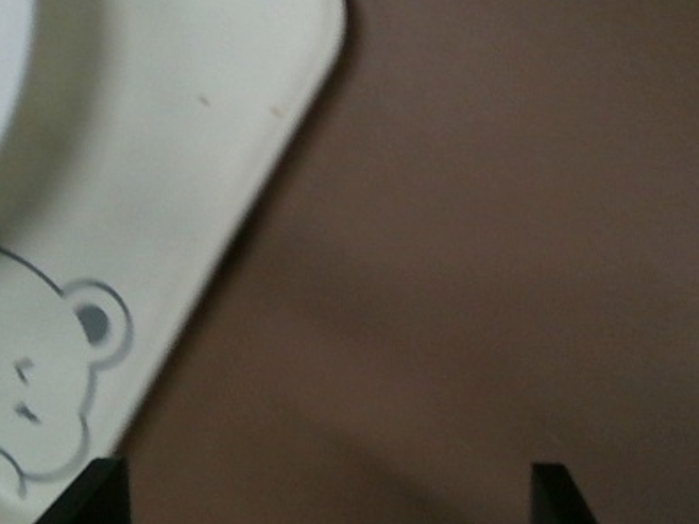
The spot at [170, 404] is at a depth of 279 millimeters.
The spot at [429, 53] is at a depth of 242 millimeters.
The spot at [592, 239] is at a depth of 237 millimeters.
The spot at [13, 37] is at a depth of 272 millimeters.
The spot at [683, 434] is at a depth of 237 millimeters.
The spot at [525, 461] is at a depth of 250 millimeters.
